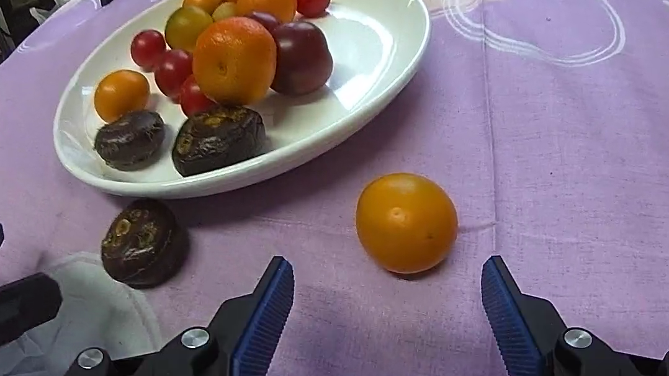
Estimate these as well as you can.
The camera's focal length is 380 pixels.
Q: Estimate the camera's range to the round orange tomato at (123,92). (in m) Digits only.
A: 0.187
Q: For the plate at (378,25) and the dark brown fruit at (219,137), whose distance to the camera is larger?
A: plate
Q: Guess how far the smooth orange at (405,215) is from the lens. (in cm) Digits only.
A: 13.2
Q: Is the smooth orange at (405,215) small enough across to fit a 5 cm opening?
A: yes
